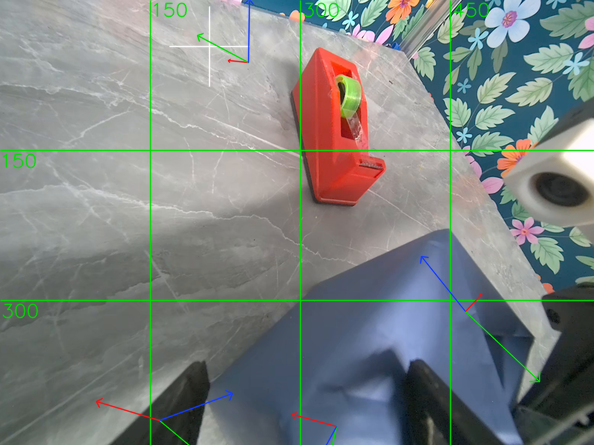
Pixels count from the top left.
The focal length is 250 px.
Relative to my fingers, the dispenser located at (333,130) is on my right.
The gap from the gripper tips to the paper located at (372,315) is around 3 cm.
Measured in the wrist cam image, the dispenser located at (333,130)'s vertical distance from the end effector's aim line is 6 cm up.
